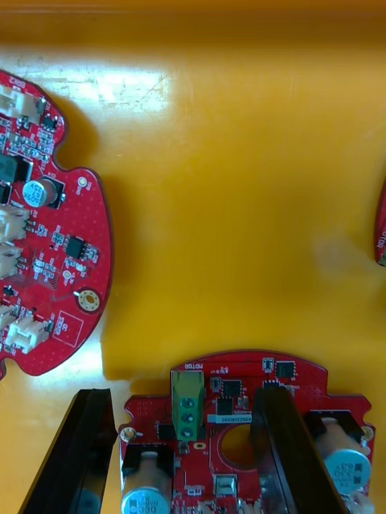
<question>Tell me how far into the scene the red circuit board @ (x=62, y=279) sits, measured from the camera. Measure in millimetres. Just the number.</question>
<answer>84</answer>
